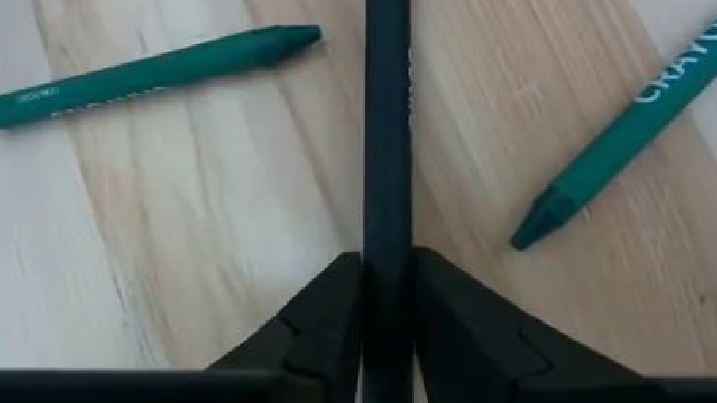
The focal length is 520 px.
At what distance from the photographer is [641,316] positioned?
0.090 meters

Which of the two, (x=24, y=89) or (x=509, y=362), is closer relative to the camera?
(x=509, y=362)

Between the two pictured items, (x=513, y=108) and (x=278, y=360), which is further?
(x=513, y=108)

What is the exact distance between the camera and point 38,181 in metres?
0.101

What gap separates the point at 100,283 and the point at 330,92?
5.8cm

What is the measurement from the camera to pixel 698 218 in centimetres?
8.9

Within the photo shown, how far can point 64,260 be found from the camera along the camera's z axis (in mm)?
100

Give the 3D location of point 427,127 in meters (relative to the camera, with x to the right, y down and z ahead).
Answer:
(0.012, -0.013, 0.094)

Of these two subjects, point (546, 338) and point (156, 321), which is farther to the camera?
point (156, 321)

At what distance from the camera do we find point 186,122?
98 millimetres

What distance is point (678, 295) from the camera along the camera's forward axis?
0.293 feet

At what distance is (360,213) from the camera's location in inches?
3.64

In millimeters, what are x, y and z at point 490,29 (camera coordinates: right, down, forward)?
(24, -31, 93)

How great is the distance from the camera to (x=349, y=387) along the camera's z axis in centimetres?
7.2

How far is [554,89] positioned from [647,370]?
2.01 inches

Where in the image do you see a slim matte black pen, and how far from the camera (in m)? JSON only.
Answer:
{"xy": [386, 135], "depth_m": 0.089}

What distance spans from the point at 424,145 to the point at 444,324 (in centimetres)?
3.2

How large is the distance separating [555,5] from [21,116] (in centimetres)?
10.4
